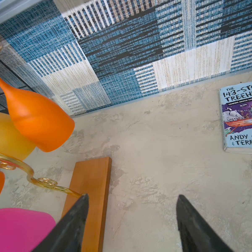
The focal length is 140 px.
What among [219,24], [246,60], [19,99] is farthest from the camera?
[246,60]

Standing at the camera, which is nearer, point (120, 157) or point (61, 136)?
point (61, 136)

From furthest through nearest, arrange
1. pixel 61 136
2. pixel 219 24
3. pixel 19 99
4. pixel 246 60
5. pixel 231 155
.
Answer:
pixel 246 60 → pixel 219 24 → pixel 231 155 → pixel 61 136 → pixel 19 99

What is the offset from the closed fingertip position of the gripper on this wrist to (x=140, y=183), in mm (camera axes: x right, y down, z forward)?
(34, 88, 273)

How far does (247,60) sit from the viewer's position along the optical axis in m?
0.446

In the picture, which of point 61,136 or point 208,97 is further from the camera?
point 208,97

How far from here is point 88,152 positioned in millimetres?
499

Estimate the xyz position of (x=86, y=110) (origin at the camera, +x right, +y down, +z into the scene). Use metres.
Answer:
(-0.184, -0.068, 0.668)

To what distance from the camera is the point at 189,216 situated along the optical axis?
75 mm

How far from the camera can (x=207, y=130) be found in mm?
379

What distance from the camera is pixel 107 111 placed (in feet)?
1.951

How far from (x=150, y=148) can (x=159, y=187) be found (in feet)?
0.347

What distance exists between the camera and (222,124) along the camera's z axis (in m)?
0.374

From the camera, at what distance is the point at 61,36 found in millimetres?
453

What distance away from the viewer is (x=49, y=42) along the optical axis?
1.532 feet

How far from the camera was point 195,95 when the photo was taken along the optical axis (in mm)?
461

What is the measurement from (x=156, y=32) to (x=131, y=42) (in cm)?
8.0

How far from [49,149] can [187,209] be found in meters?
0.270

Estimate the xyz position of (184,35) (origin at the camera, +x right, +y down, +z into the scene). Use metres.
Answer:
(0.178, -0.255, 0.417)

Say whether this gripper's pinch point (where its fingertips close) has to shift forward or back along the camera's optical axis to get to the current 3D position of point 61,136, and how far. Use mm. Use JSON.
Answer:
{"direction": "forward", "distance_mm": 179}

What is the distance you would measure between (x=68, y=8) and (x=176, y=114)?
42.3 cm

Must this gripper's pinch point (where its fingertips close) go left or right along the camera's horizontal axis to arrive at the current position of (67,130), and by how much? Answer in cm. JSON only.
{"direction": "left", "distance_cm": 11.9}

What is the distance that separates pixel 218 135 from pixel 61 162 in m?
0.510

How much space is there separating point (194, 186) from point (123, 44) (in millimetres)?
430

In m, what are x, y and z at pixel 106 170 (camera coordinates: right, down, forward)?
(-0.054, 0.116, 0.405)

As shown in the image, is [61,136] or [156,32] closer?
[61,136]

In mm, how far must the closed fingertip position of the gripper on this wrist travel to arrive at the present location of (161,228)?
262
